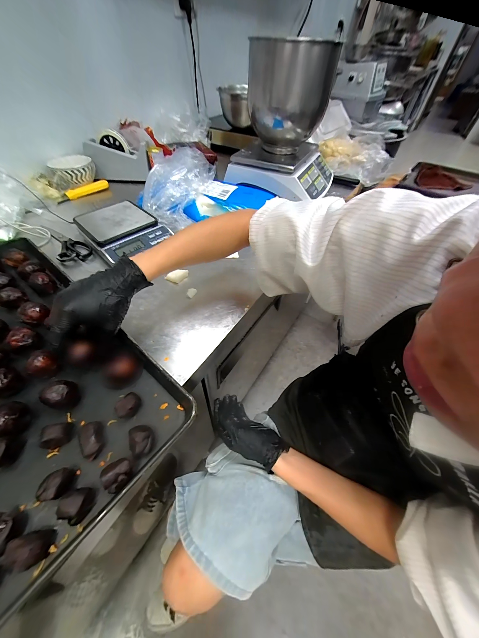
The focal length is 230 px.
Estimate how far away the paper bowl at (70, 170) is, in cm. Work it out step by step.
Opposite edges: (45, 173), (95, 172)
Real size across the line of sight ~ 16.0 cm
Size in the image = sqrt((95 - 45)**2 + (173 - 172)**2) = 50 px
Depth = focal length * real size / size in the image = 230 * 16.0 / 50 = 73.6 cm
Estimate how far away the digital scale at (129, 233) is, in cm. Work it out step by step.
Opposite edges: (74, 218), (172, 233)
Real size across the line of sight ~ 24.4 cm
Size in the image = sqrt((172 - 74)**2 + (233 - 218)**2) = 99 px
Depth = focal length * real size / size in the image = 230 * 24.4 / 99 = 56.7 cm
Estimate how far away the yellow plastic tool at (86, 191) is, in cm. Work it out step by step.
Opposite edges: (66, 196), (108, 183)
Real size across the line of sight ~ 14.2 cm
Size in the image = sqrt((108 - 66)**2 + (196 - 183)**2) = 44 px
Depth = focal length * real size / size in the image = 230 * 14.2 / 44 = 74.2 cm
